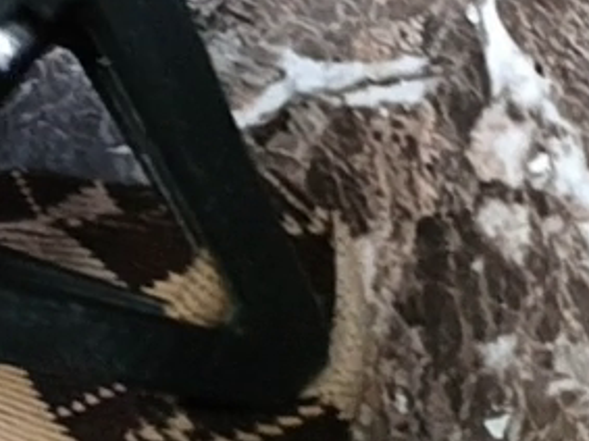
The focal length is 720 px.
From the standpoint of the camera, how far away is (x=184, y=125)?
0.083m

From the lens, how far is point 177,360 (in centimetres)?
9.1

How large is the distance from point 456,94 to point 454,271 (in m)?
0.031

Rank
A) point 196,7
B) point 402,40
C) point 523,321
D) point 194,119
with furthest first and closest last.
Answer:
point 196,7 → point 402,40 → point 523,321 → point 194,119

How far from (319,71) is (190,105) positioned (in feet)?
0.187

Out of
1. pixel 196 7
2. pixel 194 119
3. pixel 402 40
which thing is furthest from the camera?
pixel 196 7

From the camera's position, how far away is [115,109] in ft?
0.270

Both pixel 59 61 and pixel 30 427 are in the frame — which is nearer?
pixel 30 427

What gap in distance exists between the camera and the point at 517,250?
11.0cm

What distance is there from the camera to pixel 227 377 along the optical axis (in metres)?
0.096

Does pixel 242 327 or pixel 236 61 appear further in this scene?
pixel 236 61

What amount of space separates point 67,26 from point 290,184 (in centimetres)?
6.5

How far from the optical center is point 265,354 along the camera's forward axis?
9.8cm

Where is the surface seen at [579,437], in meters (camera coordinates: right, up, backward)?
(0.043, -0.032, -0.099)

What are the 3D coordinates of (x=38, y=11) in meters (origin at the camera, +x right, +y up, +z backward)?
(-0.026, 0.022, -0.069)

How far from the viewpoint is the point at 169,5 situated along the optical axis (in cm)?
7.8

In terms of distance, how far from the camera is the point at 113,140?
154 millimetres

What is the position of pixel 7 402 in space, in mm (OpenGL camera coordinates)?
(-54, -35, -125)

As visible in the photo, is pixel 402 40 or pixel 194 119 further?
pixel 402 40

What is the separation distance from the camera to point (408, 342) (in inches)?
4.51

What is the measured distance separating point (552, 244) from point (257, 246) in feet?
0.157

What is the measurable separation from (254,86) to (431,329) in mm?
60

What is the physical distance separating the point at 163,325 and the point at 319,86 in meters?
0.063
